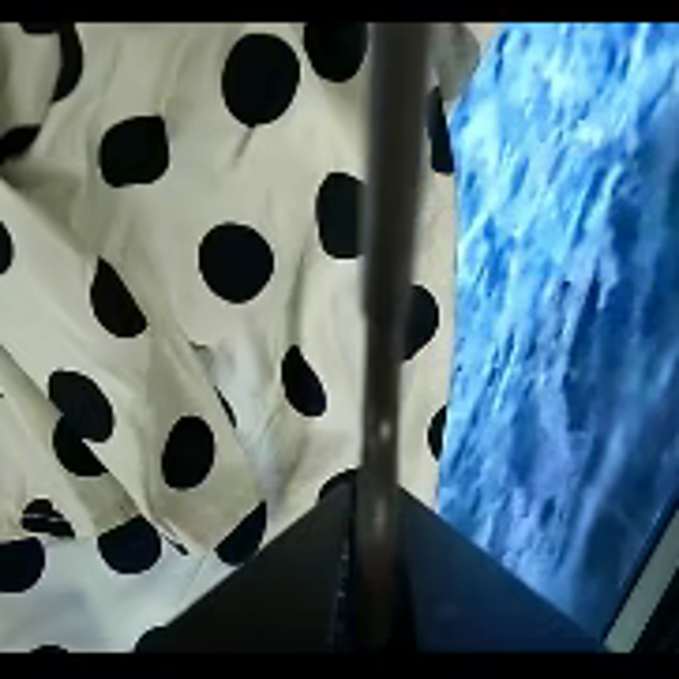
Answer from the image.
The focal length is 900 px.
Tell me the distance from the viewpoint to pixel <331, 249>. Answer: 33 centimeters
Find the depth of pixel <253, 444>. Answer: 36 centimeters
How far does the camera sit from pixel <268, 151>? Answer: 31 centimeters
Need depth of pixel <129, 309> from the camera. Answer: 31 centimeters
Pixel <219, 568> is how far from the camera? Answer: 37 centimeters
